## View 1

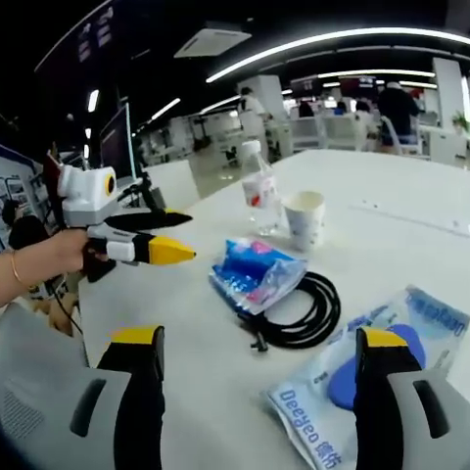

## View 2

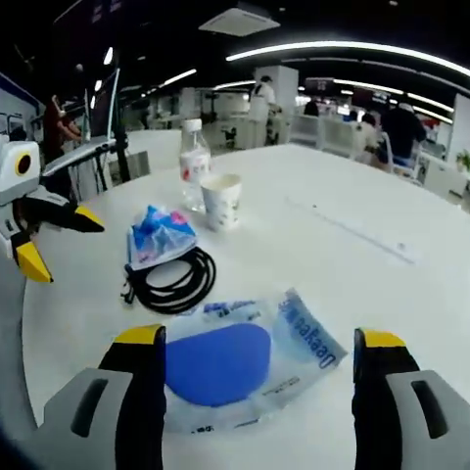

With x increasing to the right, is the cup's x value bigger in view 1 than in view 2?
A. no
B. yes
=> B
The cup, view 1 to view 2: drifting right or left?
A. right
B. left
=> B
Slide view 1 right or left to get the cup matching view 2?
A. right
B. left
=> B
